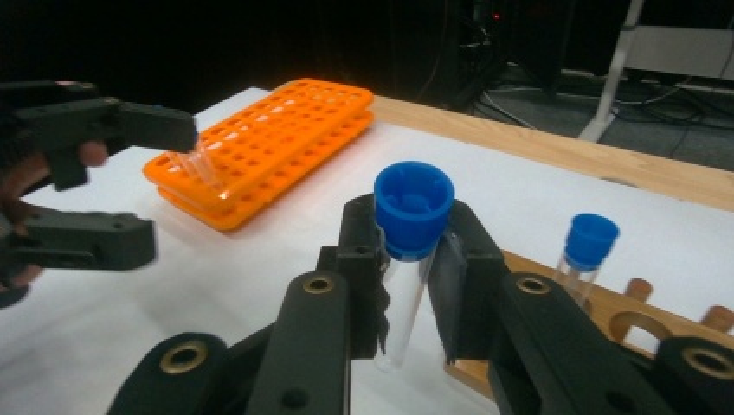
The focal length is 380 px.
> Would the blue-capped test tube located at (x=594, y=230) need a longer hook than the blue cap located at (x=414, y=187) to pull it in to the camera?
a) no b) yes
b
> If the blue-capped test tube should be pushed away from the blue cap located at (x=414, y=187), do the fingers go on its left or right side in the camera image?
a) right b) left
b
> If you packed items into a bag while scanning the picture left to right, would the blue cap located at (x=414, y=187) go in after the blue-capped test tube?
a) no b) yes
a
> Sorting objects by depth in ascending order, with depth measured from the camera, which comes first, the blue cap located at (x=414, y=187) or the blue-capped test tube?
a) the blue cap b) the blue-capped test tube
a
